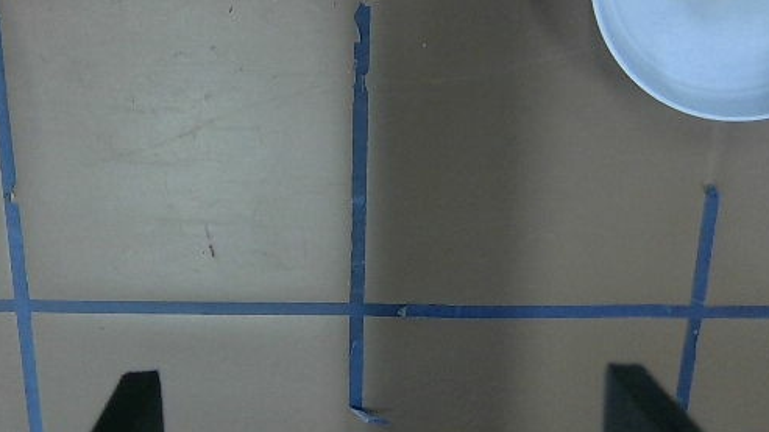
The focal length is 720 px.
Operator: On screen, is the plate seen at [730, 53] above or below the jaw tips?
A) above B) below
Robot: A)
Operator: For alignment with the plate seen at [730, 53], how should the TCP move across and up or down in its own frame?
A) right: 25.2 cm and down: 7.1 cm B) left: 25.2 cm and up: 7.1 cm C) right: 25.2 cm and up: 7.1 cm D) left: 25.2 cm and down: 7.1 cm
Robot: C)
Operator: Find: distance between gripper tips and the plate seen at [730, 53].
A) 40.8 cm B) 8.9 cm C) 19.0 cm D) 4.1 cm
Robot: A)
